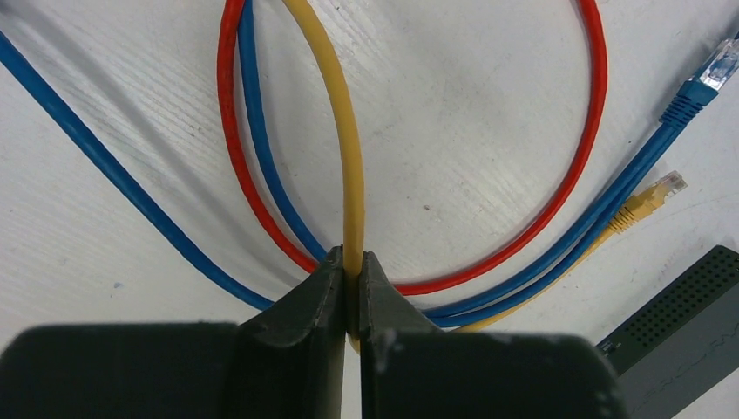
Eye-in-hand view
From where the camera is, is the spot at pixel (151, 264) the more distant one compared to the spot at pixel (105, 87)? Yes
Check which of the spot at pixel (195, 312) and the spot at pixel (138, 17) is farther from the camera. The spot at pixel (195, 312)
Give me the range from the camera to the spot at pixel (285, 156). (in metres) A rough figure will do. About 0.17 meters
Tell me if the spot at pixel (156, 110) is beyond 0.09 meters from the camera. Yes
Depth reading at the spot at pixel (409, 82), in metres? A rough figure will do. About 0.17 meters
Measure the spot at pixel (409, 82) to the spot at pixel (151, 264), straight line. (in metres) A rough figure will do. About 0.15 meters
